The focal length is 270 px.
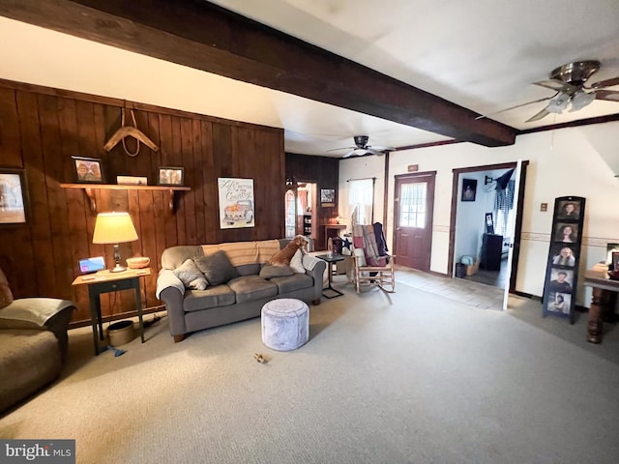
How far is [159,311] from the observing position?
3496mm

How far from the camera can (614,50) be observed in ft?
6.33

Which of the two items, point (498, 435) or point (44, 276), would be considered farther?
point (44, 276)

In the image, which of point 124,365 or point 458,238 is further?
point 458,238

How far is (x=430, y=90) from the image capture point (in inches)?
104

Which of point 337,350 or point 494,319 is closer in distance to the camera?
point 337,350

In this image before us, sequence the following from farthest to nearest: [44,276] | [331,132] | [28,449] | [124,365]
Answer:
[331,132] → [44,276] → [124,365] → [28,449]

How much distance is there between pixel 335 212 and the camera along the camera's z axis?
761 cm

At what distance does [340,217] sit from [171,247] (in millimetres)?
4948

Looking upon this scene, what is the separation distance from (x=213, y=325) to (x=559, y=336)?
3814 millimetres

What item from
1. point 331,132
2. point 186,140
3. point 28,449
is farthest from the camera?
point 331,132

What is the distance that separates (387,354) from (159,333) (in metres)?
2.45

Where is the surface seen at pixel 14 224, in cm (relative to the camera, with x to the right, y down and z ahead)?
(-297, -7, 268)

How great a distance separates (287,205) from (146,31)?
7.35 meters

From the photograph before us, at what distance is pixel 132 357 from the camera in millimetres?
2521

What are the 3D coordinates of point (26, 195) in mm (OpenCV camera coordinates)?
(-2881, -369, 2713)

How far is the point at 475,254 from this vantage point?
5.70 metres

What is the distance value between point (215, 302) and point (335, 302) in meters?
1.73

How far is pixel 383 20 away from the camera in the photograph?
1.63m

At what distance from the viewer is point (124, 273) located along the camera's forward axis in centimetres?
276

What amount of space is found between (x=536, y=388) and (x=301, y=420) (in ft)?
6.18

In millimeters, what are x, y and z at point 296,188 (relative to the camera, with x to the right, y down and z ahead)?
(-358, -1208, 7312)

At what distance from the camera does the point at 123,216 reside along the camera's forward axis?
2.72m
